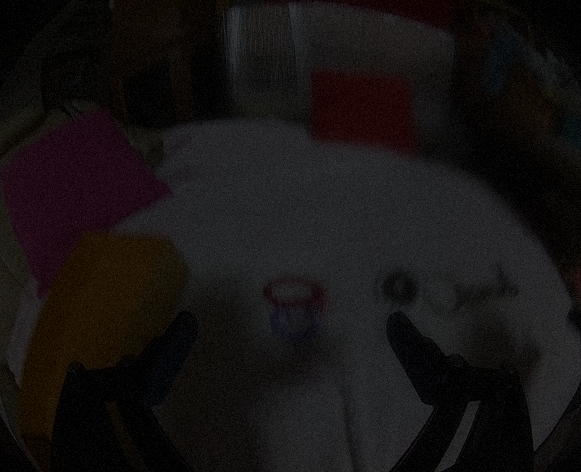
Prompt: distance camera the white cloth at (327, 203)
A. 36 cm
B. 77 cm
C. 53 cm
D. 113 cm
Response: A. 36 cm

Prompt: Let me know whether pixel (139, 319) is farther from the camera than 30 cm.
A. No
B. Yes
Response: A. No

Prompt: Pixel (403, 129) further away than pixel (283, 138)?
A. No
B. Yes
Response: B. Yes

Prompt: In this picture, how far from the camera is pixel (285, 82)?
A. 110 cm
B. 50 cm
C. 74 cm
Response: C. 74 cm

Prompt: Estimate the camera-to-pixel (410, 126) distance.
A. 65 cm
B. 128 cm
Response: A. 65 cm

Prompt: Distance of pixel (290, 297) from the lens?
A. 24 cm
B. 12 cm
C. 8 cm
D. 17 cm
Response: A. 24 cm

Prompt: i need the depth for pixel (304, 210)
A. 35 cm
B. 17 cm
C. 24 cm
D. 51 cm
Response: A. 35 cm

